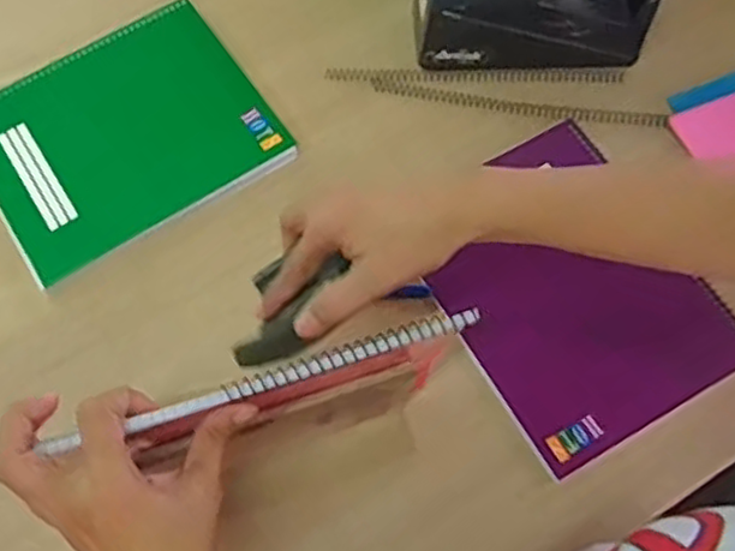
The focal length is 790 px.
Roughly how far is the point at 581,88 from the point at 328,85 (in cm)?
24.1

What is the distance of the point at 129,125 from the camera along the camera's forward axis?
77.2cm

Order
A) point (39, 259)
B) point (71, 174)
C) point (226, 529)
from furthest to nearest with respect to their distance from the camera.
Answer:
point (71, 174), point (39, 259), point (226, 529)

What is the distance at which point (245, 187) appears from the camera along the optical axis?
71.0cm

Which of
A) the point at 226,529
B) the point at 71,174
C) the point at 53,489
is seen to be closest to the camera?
the point at 53,489

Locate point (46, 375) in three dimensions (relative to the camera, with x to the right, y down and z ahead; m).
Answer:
(-0.261, 0.081, 0.626)

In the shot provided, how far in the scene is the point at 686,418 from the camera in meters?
0.65

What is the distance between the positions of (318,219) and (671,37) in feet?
2.11

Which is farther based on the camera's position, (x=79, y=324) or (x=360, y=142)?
(x=360, y=142)

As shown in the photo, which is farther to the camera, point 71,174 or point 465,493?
point 71,174

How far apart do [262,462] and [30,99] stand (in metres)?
0.40

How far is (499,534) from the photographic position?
613 mm

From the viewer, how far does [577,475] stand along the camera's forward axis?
2.049 ft

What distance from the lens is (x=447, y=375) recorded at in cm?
64.6

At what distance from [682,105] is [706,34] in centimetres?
18.2

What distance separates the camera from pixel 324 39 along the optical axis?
30.78 inches

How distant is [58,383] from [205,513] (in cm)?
27.5

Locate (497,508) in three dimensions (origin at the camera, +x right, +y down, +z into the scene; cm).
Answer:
(9.6, 17.4, 62.0)

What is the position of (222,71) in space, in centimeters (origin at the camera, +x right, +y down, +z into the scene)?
(-15.2, -21.4, 80.9)

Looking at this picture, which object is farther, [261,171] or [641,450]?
[261,171]

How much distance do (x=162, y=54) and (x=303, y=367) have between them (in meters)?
0.48

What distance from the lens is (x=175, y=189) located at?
80.3 cm

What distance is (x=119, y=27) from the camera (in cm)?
75.1
